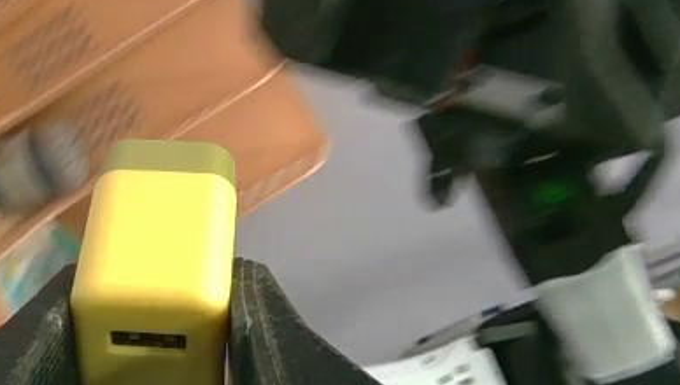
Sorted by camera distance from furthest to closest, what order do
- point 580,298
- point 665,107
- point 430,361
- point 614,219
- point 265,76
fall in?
point 265,76 → point 430,361 → point 580,298 → point 614,219 → point 665,107

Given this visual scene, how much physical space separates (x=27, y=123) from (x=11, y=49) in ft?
0.23

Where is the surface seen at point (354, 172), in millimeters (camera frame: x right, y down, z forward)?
(12, -21, 791)

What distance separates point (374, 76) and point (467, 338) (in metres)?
0.39

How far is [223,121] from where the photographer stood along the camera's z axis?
679 mm

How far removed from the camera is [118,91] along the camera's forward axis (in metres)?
0.67

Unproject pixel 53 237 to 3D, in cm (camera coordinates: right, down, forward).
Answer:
(-25.7, 4.0, 65.1)

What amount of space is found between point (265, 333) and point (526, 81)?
14.9 centimetres

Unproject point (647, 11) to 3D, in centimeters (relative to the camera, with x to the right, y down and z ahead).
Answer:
(7.4, -4.5, 20.3)

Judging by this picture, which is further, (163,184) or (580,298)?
(580,298)

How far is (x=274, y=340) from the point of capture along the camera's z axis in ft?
0.33

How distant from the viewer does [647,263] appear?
2.726 ft

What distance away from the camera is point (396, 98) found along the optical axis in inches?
9.15

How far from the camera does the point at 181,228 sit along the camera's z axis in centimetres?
12.5

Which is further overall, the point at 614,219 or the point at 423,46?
the point at 614,219

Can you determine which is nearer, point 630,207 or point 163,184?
point 163,184

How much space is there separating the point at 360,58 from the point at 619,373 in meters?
0.37

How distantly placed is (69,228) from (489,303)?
45.8 centimetres

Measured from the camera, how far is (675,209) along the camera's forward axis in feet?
2.71

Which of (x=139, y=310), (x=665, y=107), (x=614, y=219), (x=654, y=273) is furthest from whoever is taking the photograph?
(x=654, y=273)

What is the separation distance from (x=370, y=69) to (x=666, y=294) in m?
0.68

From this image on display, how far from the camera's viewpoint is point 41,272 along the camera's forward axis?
61.6 centimetres

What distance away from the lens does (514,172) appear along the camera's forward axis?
0.34 meters
